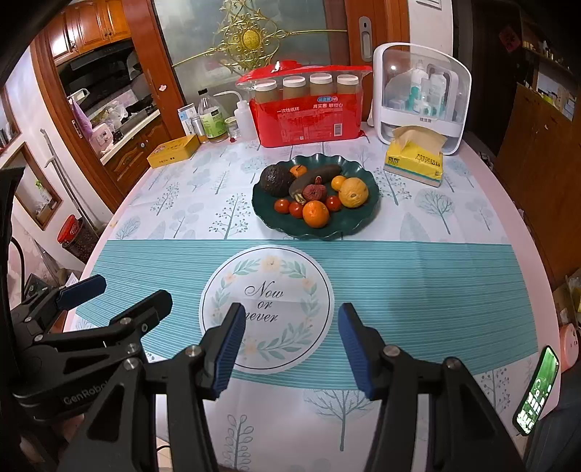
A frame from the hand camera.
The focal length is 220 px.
pixel column 248, row 392 vs pixel column 150, row 208 farther: pixel column 150, row 208
pixel column 275, row 129 range from camera: 20.1 inches
distance from camera to pixel column 243, row 247: 14.8 inches
